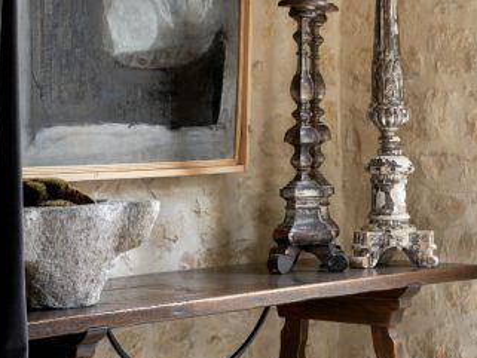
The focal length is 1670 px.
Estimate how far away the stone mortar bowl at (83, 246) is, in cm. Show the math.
Edges: (22, 214), (158, 214)
Real size ~ 31.3 cm
Size in the image = 158 - 22 = 136 px
Distance from the camera = focal length * real size / size in the image = 1670 * 31.3 / 136 = 384.3 cm
